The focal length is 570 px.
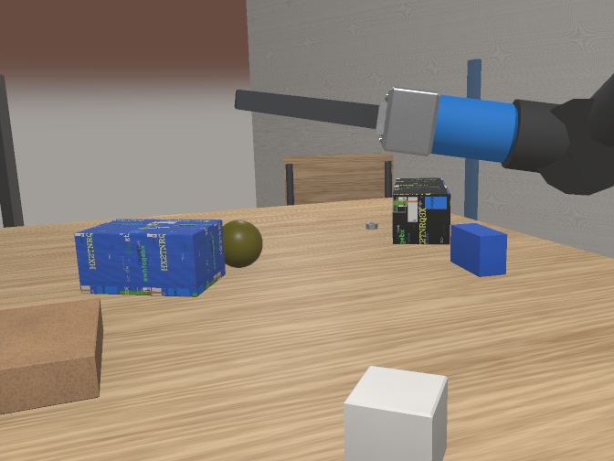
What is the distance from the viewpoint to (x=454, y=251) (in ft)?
2.172

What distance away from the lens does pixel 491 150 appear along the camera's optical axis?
455 millimetres

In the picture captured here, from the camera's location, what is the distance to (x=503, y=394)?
1.157ft

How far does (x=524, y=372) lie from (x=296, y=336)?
176 millimetres

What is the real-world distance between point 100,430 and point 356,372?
166 millimetres

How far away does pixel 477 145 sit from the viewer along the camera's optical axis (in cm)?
45.4

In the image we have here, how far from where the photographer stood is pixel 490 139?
449mm

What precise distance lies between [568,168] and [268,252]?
0.411 metres

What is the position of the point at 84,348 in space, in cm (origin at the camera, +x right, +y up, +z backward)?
(-14.5, -7.7, -37.5)

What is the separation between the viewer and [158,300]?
56.8 cm

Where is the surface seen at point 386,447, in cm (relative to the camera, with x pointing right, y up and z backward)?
(3.7, -10.1, -26.4)

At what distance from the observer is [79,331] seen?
407 mm

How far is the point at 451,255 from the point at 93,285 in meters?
0.401

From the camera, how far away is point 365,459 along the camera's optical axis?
26.9cm

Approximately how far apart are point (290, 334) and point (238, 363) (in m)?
0.064

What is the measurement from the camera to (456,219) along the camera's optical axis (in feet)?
3.076

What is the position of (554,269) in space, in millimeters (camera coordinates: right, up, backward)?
(277, -44, -626)

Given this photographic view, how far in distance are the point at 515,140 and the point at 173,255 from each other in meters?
0.338
